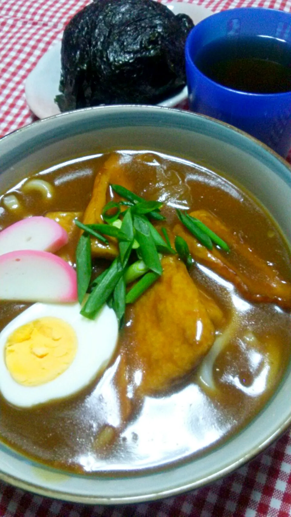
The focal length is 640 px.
| the egg yolk seen at (40,351) aperture needed | 1.3 inches |
| object width the fried tofu slice seen at (168,330) | 1.5 inches |
